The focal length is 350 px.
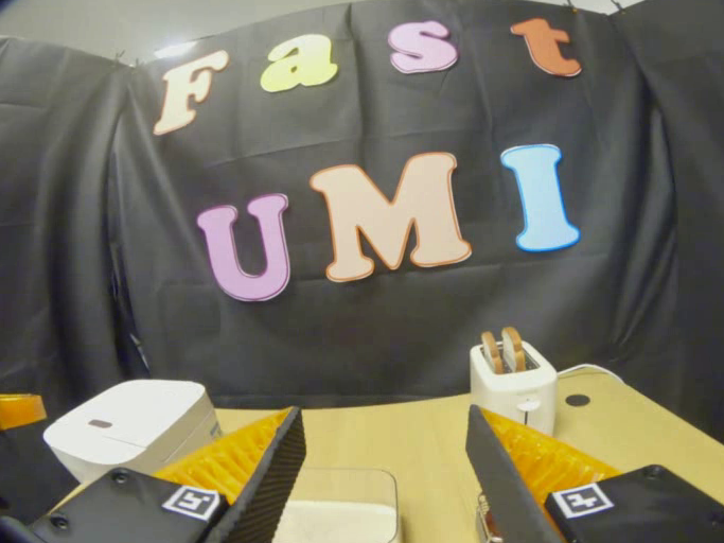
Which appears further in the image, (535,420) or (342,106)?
(342,106)

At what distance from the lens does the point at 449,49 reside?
29.80 inches

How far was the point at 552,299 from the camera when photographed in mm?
737

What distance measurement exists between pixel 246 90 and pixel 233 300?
678mm

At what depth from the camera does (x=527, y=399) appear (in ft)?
1.436

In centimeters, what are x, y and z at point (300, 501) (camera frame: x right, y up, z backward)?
(-10.3, -39.5, -39.9)

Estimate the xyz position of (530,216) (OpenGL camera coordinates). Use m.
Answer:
(0.414, 0.156, -0.753)

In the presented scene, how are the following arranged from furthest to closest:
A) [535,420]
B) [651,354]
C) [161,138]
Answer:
1. [161,138]
2. [651,354]
3. [535,420]

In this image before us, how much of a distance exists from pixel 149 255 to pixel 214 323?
29.7 centimetres

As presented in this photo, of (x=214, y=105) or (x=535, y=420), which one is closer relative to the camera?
(x=535, y=420)

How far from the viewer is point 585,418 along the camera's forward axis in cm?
49.3

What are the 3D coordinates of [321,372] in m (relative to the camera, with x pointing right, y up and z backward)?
(-0.111, -0.307, -0.869)

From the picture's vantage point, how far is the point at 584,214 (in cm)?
71.9

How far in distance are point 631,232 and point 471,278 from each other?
0.479 metres

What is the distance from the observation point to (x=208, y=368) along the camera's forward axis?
890 mm

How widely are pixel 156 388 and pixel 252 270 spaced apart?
0.432 metres

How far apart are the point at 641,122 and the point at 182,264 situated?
1.420 m

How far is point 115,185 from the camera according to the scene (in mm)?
810

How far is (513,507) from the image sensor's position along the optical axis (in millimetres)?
69

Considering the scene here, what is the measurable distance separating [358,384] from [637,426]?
2.263 ft

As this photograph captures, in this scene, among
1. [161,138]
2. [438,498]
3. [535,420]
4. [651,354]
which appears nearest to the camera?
[438,498]

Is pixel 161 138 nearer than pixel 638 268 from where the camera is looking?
No

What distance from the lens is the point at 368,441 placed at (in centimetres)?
59.0
